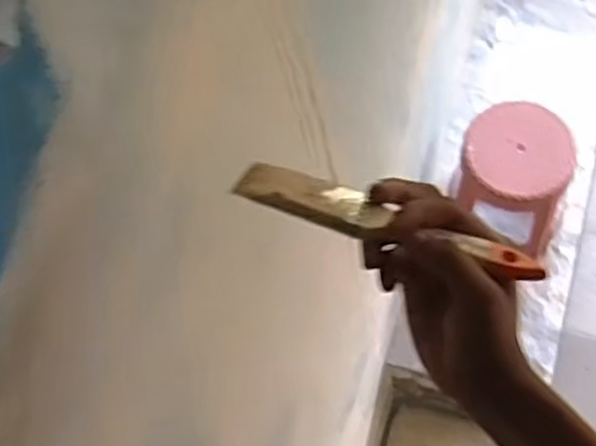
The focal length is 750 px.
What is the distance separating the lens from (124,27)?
0.441 m

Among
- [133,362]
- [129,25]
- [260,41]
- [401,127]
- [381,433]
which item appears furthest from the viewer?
[381,433]

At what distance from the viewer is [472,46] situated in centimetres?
234.1

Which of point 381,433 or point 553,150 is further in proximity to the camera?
point 381,433

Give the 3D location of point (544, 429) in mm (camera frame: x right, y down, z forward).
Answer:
(136, 115, 398)

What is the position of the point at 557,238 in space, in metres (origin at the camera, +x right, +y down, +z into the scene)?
(0.795, 0.046, 2.200)

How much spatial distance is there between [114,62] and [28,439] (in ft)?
0.747

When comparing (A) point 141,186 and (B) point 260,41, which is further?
(B) point 260,41

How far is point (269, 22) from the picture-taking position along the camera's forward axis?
26.82 inches

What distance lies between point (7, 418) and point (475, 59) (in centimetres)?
218.9

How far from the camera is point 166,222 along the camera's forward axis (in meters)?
0.552

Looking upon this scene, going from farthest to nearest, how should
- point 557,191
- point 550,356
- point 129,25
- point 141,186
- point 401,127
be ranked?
point 550,356, point 557,191, point 401,127, point 141,186, point 129,25

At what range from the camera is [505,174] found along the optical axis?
1.853m

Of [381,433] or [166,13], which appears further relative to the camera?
[381,433]

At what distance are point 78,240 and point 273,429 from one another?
0.678 meters

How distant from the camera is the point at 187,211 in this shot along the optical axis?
580 millimetres

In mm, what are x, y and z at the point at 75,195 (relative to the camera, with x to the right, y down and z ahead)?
(-123, -16, 438)

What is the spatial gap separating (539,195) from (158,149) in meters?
1.485

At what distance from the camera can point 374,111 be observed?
1198 millimetres

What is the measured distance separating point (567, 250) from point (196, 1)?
74.96 inches

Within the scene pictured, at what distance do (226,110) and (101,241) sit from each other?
7.18 inches

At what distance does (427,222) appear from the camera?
16.57 inches

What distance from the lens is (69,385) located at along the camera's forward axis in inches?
19.40
